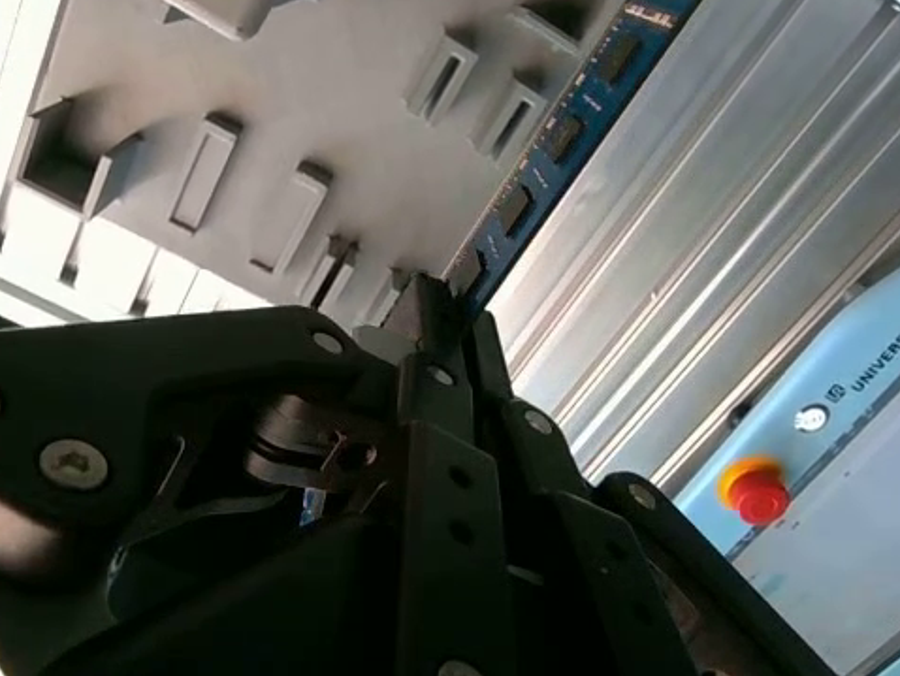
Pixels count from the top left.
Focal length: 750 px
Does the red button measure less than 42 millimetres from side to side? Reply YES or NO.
YES.

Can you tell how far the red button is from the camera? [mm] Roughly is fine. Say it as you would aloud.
Three hundred ninety-six millimetres.

